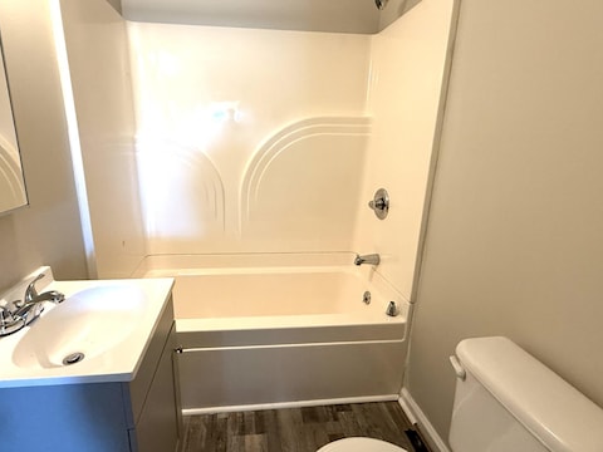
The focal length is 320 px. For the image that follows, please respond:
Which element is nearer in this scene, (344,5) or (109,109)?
(109,109)

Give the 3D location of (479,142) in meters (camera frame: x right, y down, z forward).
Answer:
(0.65, -0.31, 1.27)

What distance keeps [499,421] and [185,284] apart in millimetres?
1809

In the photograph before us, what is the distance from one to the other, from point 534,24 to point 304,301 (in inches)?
73.1

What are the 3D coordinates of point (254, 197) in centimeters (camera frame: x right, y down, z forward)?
(-33, -19, 220)

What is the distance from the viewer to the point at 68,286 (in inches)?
43.8

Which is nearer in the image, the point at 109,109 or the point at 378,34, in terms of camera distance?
the point at 109,109

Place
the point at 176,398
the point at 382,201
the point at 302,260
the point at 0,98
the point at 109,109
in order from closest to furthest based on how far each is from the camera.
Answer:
1. the point at 0,98
2. the point at 176,398
3. the point at 109,109
4. the point at 382,201
5. the point at 302,260

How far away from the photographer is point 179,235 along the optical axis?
2163mm

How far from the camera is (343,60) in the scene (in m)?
2.09

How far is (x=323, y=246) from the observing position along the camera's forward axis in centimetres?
239

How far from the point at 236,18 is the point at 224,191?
1.05m

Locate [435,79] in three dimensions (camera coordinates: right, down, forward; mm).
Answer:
(568, -633, 1463)

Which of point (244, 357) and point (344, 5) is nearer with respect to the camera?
point (244, 357)

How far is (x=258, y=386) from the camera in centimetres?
163

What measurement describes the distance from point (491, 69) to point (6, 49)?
1.61 metres

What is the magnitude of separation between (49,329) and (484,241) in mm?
1512

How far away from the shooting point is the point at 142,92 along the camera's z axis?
6.21 ft

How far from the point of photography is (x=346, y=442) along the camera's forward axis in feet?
3.46

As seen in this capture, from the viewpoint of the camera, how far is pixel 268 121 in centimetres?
209

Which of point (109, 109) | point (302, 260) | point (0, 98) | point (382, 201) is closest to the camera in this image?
point (0, 98)

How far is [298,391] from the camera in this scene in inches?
66.4

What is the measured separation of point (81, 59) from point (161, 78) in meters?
0.66
